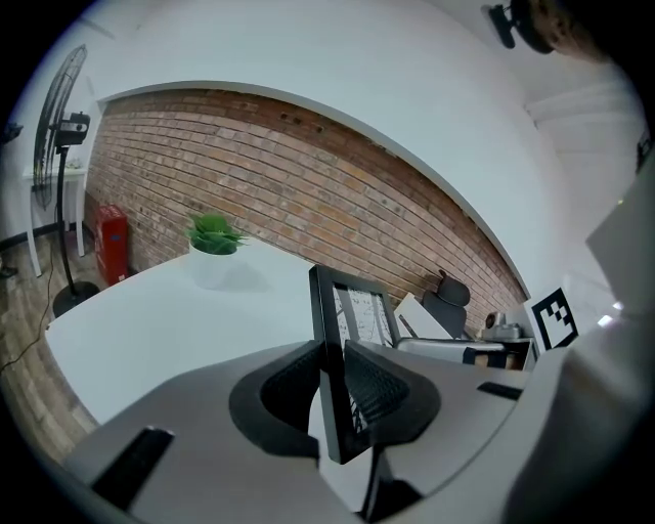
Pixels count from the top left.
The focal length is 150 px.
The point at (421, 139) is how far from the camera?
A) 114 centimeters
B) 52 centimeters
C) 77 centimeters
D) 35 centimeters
B)
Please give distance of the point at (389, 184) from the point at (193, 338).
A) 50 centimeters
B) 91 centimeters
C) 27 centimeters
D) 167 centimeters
B)
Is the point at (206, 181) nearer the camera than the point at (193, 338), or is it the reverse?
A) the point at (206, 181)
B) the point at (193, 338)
B)
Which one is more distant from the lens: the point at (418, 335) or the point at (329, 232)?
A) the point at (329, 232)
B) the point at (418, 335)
A)
